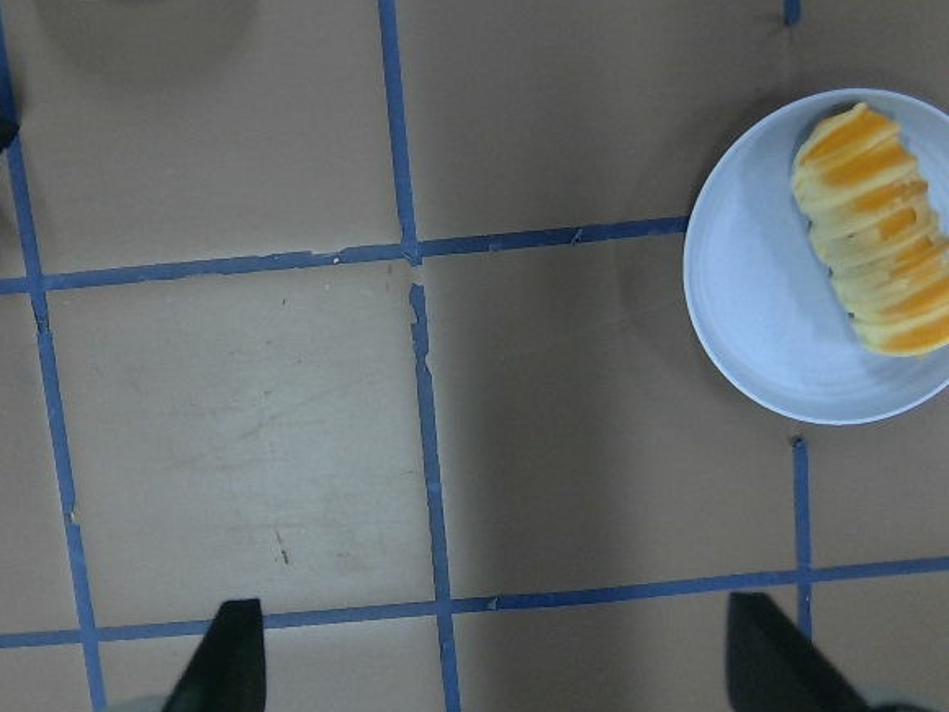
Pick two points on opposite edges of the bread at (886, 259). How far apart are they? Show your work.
True size ≈ 14.7 cm
Edges: (833, 117), (922, 353)
Apparent size = √((922 − 833)² + (353 − 117)²) = 252 px
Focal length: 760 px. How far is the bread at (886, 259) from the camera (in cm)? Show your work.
Distance from the camera = focal length × true size ÷ apparent size = 760 × 14.7 ÷ 252 = 44.3 cm
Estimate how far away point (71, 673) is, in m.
0.52
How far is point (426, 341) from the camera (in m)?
0.49
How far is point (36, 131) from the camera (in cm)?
46.9
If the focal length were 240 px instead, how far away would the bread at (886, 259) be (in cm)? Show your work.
Distance from the camera = focal length × true size ÷ apparent size = 240 × 14.7 ÷ 252 = 14.0 cm
